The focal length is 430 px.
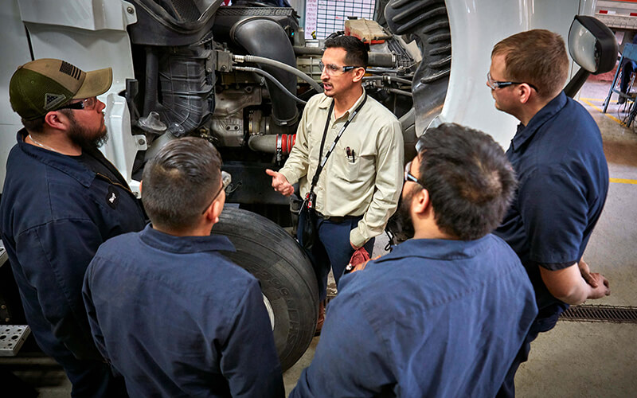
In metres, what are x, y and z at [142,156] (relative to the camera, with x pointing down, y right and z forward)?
(-0.23, -0.93, 2.27)

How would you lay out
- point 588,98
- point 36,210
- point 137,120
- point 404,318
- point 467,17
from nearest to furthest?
point 404,318, point 36,210, point 467,17, point 137,120, point 588,98

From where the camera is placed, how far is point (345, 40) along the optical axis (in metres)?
2.03

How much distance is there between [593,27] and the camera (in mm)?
1567

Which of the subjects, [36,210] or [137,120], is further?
[137,120]

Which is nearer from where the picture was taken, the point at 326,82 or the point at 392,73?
the point at 326,82

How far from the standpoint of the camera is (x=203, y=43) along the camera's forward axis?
2312 millimetres

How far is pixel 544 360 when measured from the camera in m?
2.55

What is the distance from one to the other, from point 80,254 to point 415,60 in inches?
108

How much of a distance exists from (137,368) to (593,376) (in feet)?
8.26

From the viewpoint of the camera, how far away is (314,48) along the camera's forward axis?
3.19m

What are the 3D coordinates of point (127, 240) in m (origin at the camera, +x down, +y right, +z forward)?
(0.11, -0.50, 1.12)

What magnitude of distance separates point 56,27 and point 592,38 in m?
2.16

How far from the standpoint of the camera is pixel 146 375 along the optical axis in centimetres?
114

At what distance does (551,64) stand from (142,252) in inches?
52.8

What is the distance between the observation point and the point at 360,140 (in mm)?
2000

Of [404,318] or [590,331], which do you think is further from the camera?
[590,331]

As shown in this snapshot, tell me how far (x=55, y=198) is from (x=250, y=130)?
170 cm

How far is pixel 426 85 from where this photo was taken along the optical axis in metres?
2.11

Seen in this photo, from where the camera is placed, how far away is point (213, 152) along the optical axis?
1.14m

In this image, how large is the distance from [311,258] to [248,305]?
4.41 feet

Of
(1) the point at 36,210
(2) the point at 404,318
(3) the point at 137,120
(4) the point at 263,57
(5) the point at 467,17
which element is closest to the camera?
(2) the point at 404,318

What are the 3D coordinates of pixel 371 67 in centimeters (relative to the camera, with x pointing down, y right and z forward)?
(-96, 38, 311)
